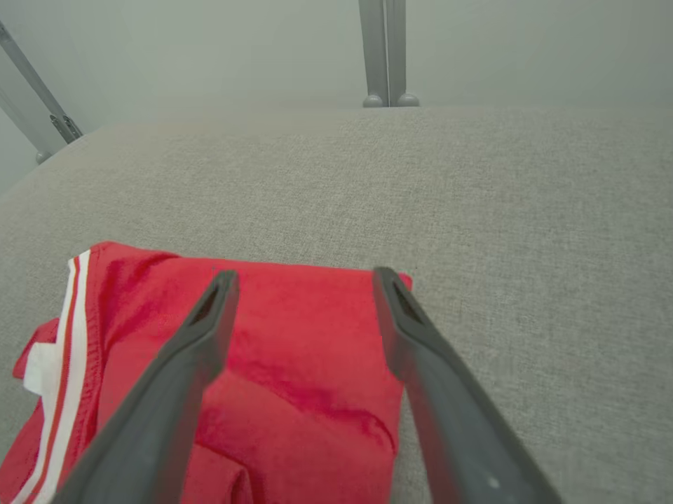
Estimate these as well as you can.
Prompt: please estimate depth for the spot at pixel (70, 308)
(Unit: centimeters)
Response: 19.4 cm

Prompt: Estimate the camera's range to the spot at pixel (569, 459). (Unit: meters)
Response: 0.151 m

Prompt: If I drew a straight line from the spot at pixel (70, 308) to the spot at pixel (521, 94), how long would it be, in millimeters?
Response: 687 mm

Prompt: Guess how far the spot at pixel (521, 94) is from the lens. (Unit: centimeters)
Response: 60.1 cm

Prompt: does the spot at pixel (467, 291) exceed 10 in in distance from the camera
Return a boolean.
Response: False

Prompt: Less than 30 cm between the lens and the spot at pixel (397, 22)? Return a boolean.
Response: False

